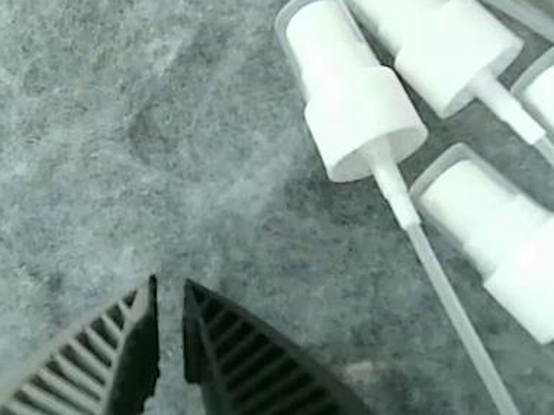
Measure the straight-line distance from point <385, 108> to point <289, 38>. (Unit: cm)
3.5 cm
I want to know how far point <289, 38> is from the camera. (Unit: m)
0.164 m
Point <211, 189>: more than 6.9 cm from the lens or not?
yes
